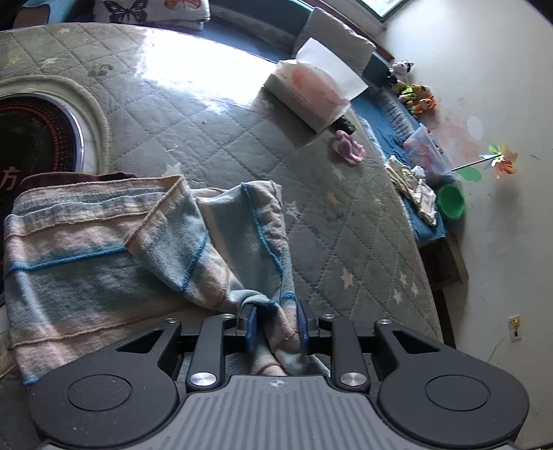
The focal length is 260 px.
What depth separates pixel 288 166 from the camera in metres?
0.301

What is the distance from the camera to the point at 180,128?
9.22 inches

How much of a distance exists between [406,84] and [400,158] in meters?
0.912

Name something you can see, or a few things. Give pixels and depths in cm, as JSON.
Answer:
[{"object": "green bowl", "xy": [449, 201], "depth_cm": 147.5}]

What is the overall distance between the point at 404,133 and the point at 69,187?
2041 mm

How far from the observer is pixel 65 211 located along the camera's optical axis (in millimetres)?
114

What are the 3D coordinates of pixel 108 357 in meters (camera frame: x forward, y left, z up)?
(0.062, 0.053, -0.036)

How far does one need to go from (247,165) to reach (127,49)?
0.862 feet

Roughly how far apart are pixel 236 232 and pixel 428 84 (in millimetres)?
2377

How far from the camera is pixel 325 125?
362 mm

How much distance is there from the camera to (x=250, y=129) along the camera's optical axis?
294 millimetres

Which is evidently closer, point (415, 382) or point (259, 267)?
point (415, 382)

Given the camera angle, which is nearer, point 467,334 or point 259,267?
point 259,267

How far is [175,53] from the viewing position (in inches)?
11.15

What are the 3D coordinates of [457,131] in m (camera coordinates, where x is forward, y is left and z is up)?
(1.479, -1.367, 0.857)

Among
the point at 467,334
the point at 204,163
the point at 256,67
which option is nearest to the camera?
the point at 204,163

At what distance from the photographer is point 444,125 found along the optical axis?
5.150ft

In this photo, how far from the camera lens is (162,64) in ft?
0.847
